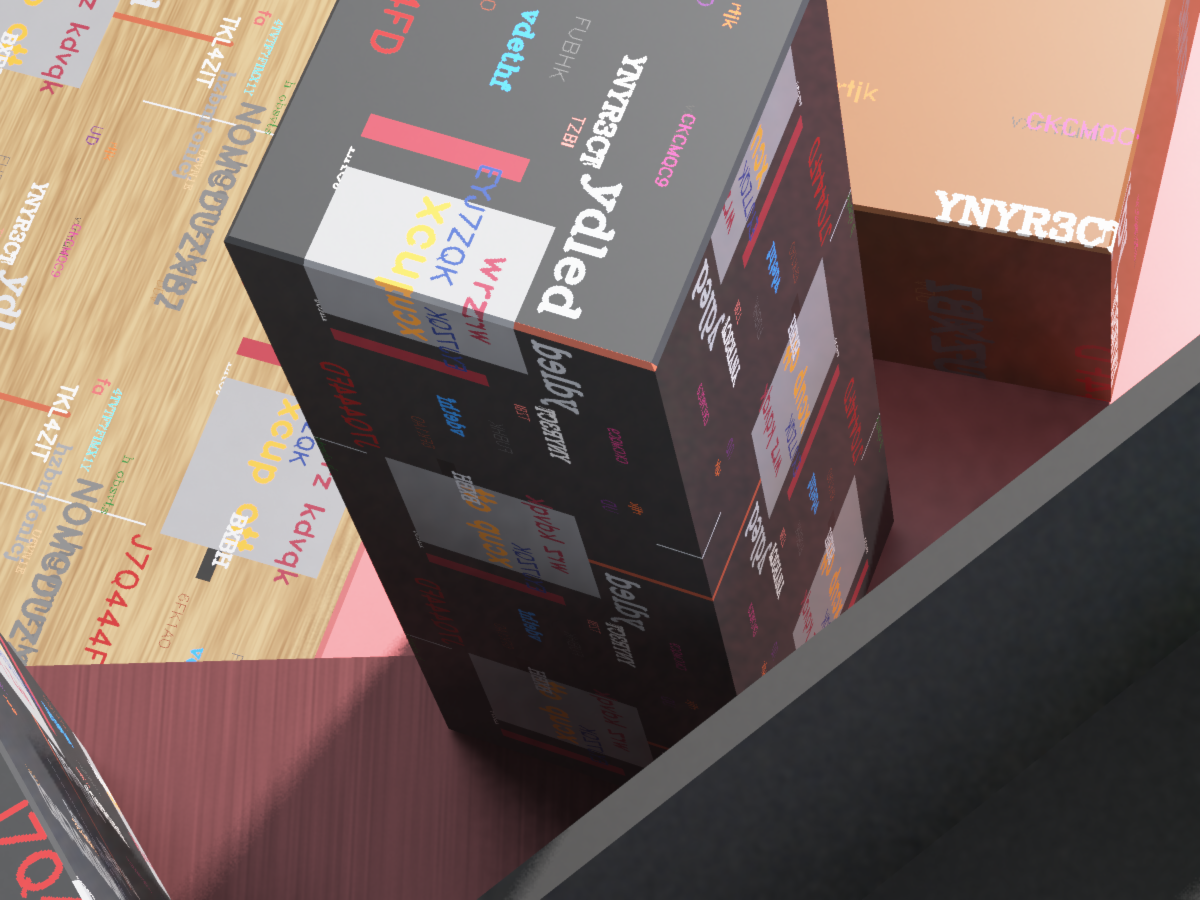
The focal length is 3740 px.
the box seen at (580, 348) z distance from camera: 21.0 in
the spot at (510, 876) vs the spot at (1055, 166) farther: the spot at (1055, 166)
depth at the spot at (719, 34): 21.7 in
sensor-to-spot at (479, 200) distance: 21.4 in
the spot at (1063, 59) distance from lens: 27.8 in
